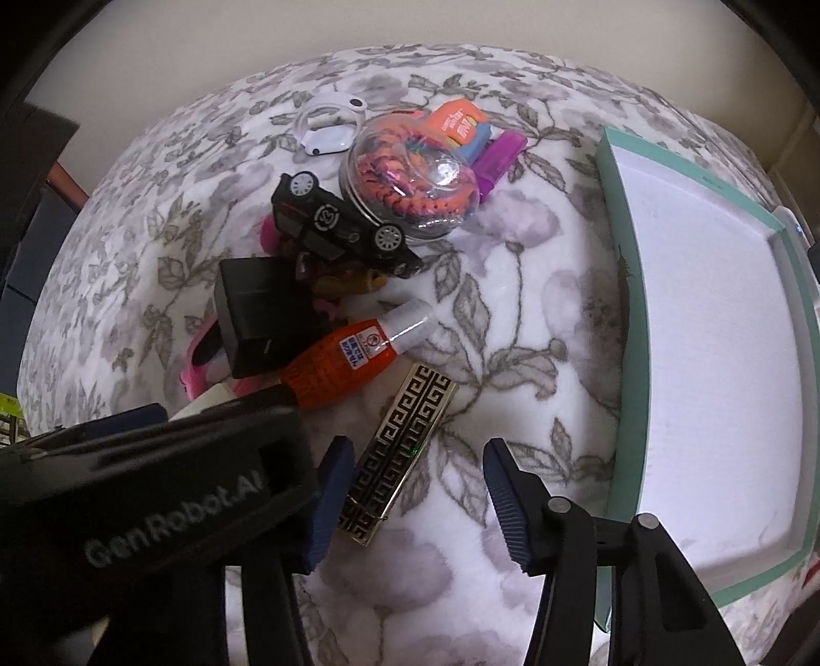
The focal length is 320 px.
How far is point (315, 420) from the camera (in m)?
0.143
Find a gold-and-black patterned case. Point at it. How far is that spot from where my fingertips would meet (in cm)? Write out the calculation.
Where the fingertips would meet: at (418, 448), depth: about 12.9 cm
Gold-and-black patterned case: at (405, 444), depth: about 12.2 cm
Forward = object depth - fingertip depth = 12.2 - 12.9 = -0.7 cm
Right of the fingertips: about -0.5 cm
Down from the fingertips: about -0.3 cm
Distance = sqrt(forward^2 + right^2 + down^2) = sqrt((-0.7)^2 + (-0.5)^2 + (-0.3)^2) = 0.9 cm
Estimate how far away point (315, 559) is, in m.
0.066
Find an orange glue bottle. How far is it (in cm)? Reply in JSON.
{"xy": [349, 358], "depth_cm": 13.0}
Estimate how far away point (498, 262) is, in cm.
15.5
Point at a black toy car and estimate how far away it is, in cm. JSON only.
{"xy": [340, 228], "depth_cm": 11.0}
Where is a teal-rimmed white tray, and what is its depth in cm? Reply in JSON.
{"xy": [631, 286], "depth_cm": 12.3}
